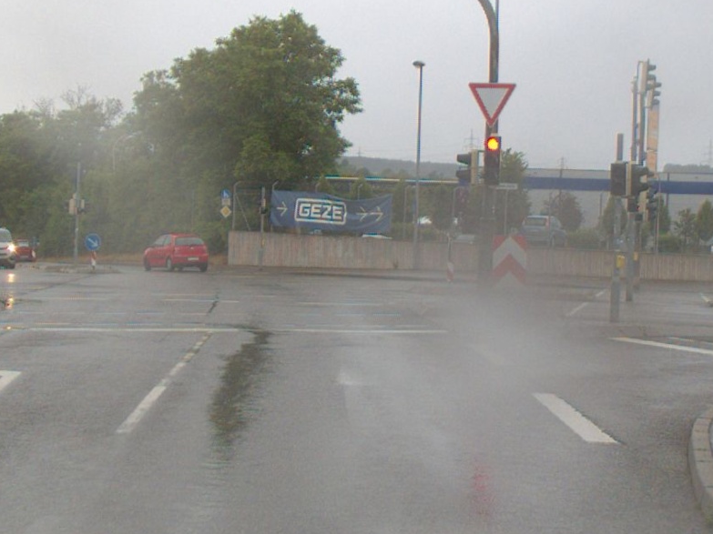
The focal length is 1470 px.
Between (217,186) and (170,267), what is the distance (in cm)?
1126

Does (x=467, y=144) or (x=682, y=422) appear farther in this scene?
(x=467, y=144)

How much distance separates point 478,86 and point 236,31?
43752 millimetres

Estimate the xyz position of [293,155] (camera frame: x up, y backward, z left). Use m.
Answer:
(5.09, -70.12, 3.02)

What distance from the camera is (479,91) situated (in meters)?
25.5

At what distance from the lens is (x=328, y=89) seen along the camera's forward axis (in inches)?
2744

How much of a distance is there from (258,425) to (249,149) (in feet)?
185

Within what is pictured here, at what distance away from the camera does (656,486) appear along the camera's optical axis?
9.09 m

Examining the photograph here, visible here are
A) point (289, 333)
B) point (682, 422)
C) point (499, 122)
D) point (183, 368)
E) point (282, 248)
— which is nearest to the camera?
point (682, 422)

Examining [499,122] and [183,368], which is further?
[499,122]

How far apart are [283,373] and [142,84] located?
64.1 meters

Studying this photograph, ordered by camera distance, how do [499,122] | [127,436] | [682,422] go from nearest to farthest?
[127,436] < [682,422] < [499,122]

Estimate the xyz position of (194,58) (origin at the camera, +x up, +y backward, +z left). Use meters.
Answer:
(10.75, -79.02, 8.78)

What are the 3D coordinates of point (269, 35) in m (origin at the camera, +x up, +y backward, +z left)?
(10.25, -67.87, 4.05)

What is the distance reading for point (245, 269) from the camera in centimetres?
6644

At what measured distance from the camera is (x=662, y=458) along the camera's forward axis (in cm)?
1023

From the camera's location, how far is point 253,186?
71.8m

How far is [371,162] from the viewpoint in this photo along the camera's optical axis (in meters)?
22.2

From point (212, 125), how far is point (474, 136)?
4645 cm

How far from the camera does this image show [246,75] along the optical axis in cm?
6724

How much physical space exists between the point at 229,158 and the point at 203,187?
369 centimetres

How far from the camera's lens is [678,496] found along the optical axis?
28.8 ft

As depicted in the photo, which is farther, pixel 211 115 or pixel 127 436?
pixel 211 115
